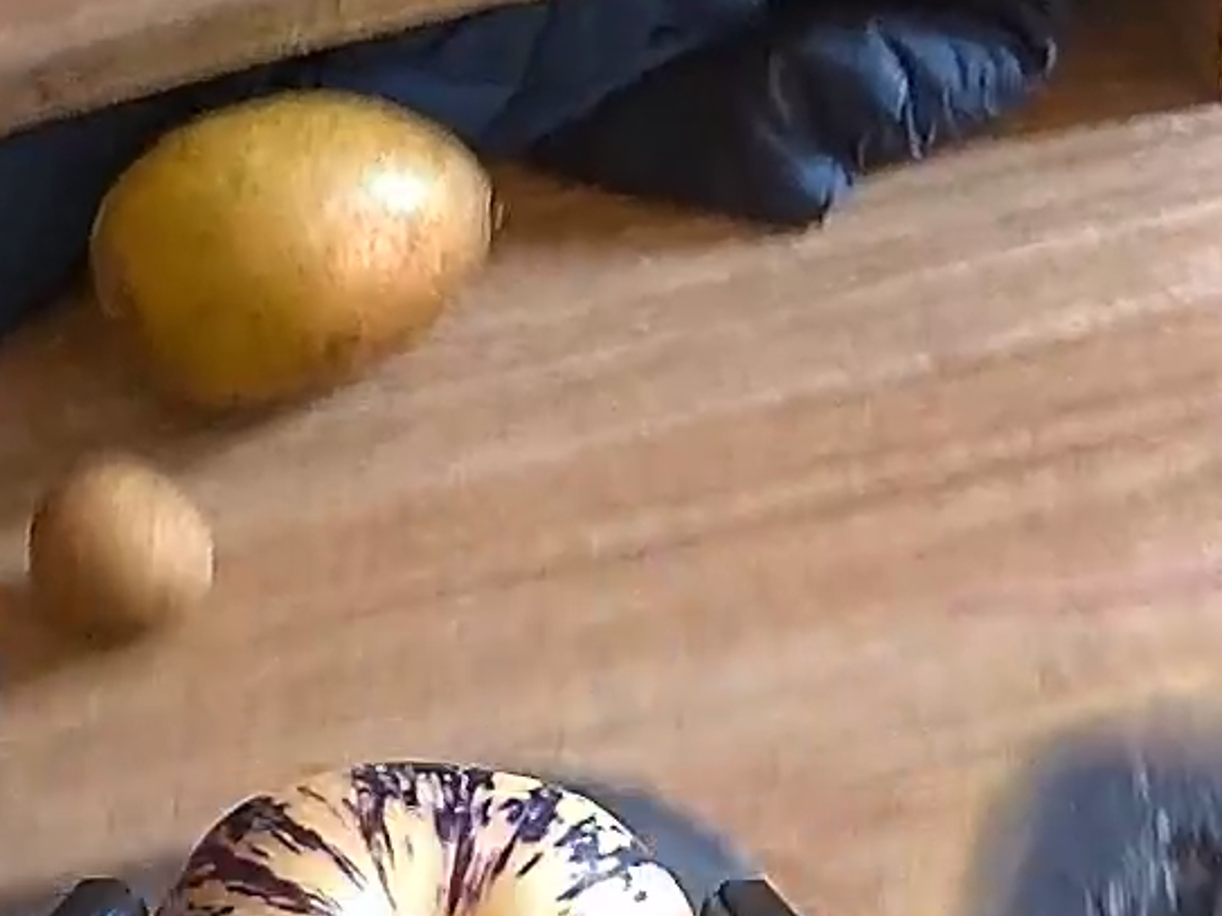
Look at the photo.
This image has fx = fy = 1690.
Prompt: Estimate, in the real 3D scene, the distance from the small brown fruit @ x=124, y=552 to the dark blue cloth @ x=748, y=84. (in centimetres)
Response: approximately 14.4 cm

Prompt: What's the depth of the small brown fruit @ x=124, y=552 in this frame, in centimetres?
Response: approximately 26.1 cm

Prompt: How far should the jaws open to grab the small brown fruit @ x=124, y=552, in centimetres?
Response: approximately 3.0 cm

